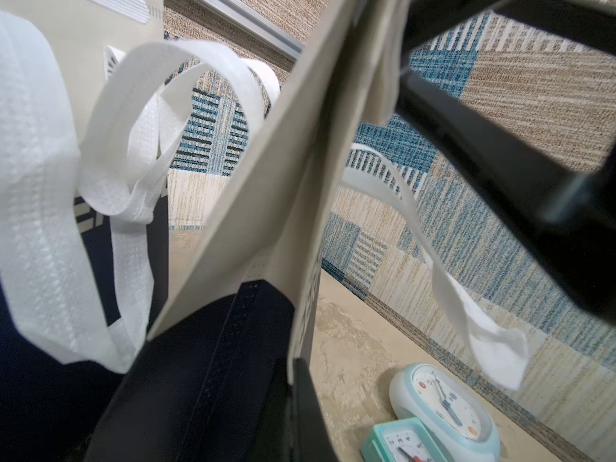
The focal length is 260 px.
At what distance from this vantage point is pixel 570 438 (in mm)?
379

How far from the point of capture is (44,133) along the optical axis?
0.238ft

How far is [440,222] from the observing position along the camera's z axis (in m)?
0.491

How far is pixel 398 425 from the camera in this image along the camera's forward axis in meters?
0.256

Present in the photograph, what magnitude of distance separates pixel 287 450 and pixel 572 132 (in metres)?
0.506

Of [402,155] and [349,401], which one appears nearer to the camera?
[349,401]

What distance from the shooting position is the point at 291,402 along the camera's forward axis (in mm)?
75

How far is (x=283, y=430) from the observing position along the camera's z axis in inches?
2.59

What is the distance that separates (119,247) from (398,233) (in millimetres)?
510

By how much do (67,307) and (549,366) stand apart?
1.781 feet

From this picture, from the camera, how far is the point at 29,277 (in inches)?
2.93

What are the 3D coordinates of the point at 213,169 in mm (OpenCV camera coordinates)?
(-199, -122, 540)

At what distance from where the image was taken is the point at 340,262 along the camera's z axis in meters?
0.649

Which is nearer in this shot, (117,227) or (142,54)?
(142,54)

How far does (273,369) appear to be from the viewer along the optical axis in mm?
86

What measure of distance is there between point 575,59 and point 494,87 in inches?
3.46

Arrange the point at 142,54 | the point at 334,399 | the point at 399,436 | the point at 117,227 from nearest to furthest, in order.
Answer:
the point at 142,54 < the point at 117,227 < the point at 399,436 < the point at 334,399

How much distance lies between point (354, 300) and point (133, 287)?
16.94 inches

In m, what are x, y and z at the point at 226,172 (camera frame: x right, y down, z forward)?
(-0.179, -0.119, 0.561)

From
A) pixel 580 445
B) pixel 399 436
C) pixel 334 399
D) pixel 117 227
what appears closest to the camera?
pixel 117 227

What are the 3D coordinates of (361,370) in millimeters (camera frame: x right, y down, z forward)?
(68, 170, 350)

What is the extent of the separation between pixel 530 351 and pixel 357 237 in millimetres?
332

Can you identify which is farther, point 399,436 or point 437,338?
point 437,338
